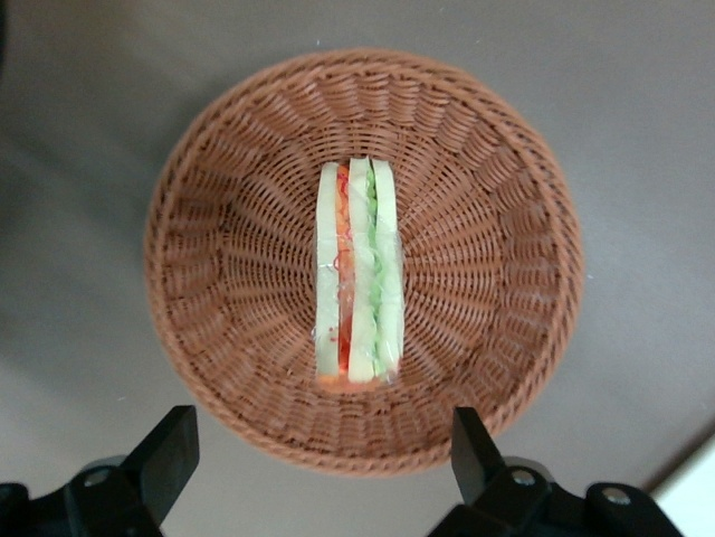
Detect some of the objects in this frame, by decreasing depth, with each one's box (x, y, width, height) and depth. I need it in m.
1. brown wicker basket: [145, 49, 437, 426], 0.317 m
2. wrapped sandwich: [314, 158, 90, 234], 0.234 m

